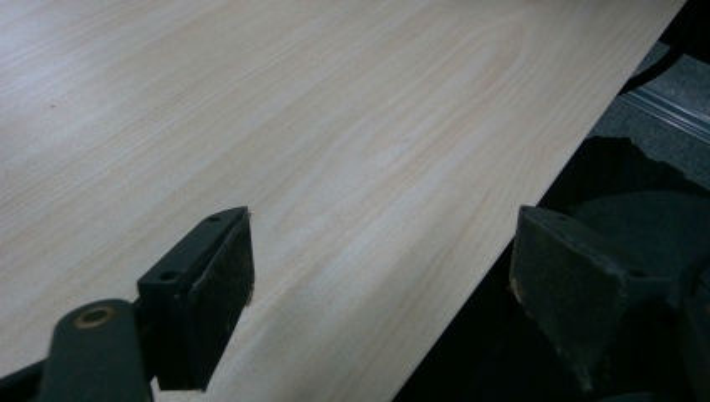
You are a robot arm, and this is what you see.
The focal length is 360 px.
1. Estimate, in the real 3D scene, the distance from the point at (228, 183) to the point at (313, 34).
Roughly 9.6 cm in a straight line.
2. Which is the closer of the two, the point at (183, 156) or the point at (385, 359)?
The point at (385, 359) is in front.
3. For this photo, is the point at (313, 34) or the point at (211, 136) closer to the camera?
That would be the point at (211, 136).
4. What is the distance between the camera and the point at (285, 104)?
Approximately 16.5 cm.
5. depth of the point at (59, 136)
Approximately 15.2 cm.
